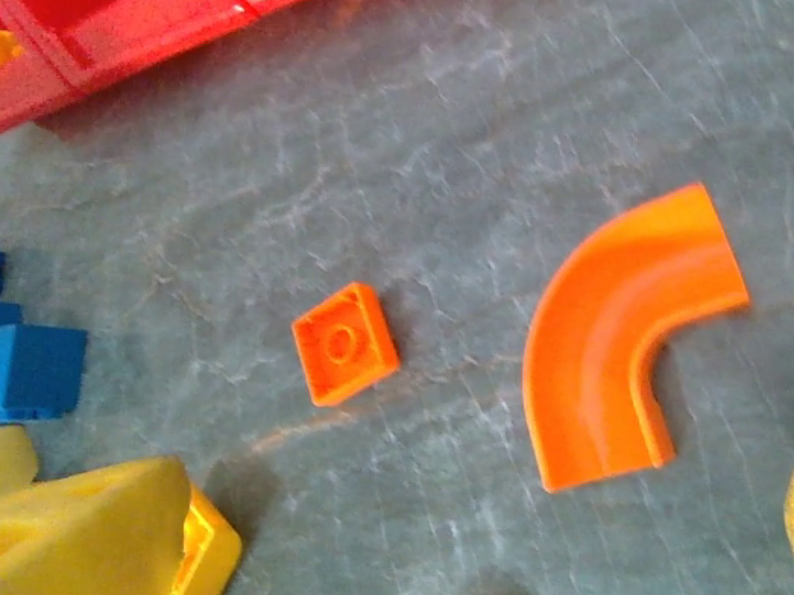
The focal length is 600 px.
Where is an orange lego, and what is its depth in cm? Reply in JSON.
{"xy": [345, 343], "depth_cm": 20.8}
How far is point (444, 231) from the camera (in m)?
0.207
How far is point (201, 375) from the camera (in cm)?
25.0
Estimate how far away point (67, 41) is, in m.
0.271
